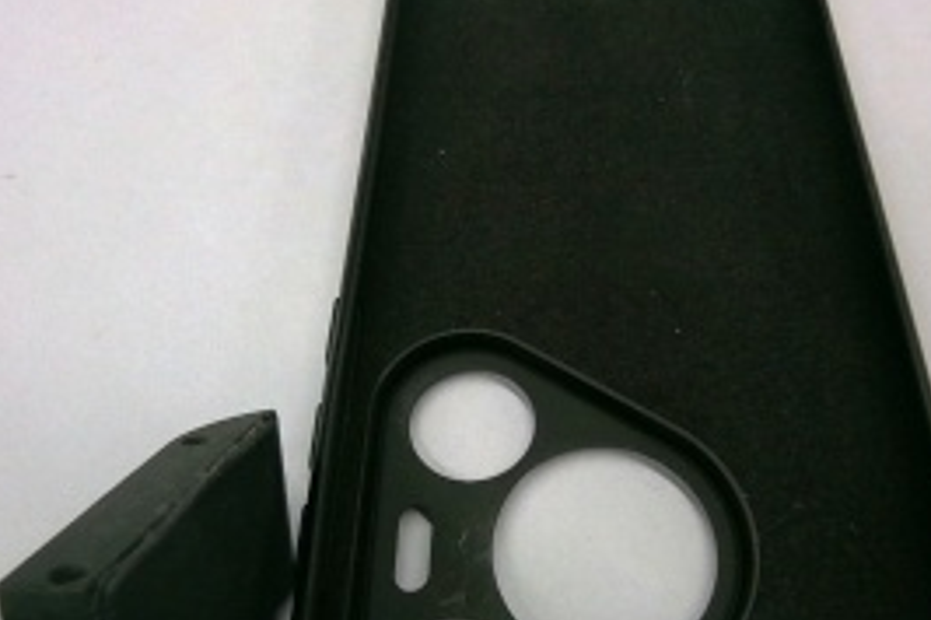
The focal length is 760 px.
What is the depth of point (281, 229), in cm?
12.3
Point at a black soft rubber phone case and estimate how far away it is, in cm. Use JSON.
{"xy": [624, 250], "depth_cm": 12.0}
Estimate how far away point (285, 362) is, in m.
0.112
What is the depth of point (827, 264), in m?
0.118
